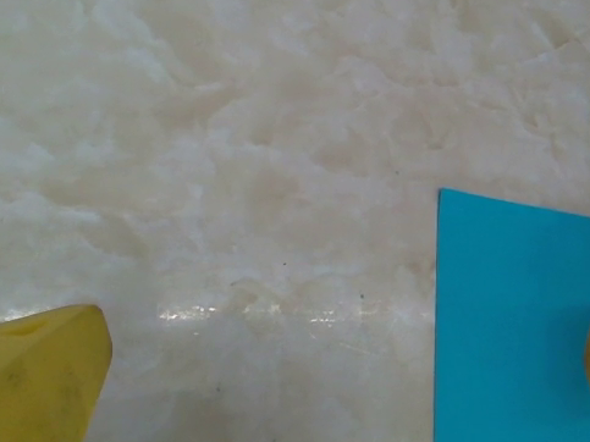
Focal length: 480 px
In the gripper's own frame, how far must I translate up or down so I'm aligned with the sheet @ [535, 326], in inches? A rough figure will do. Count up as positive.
-6
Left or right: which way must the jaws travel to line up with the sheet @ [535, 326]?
right
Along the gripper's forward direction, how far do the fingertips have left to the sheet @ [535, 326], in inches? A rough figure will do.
6
